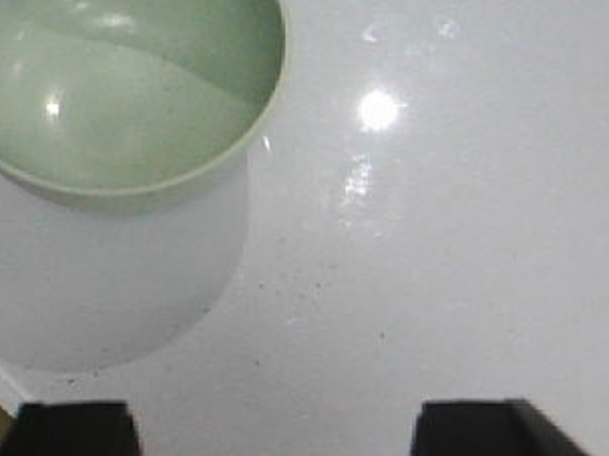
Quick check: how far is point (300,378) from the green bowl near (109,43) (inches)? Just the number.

6.8

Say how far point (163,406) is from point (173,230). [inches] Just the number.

2.9

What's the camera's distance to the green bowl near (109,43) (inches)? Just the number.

17.0

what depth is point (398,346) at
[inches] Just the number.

15.3

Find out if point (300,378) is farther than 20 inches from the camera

no

